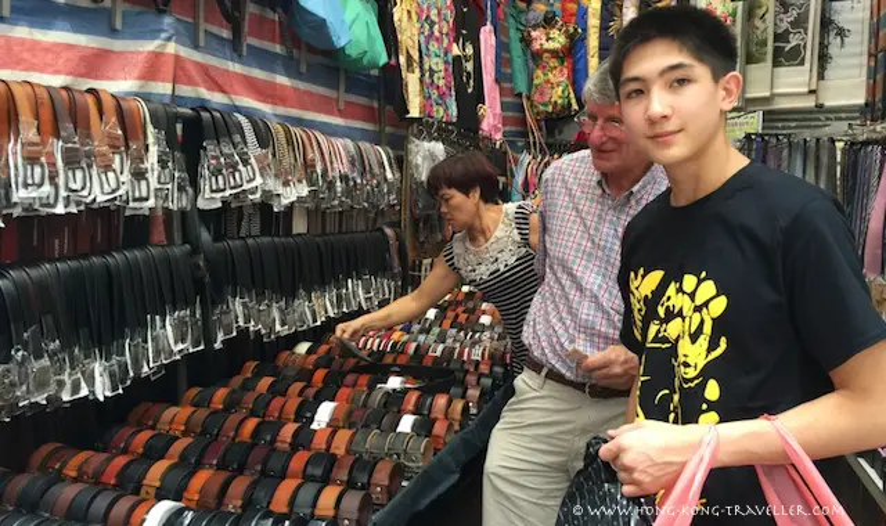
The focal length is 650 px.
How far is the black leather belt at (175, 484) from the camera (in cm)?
152.6
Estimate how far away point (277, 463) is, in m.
1.66
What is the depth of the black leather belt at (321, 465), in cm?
162.7
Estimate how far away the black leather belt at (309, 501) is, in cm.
146.8
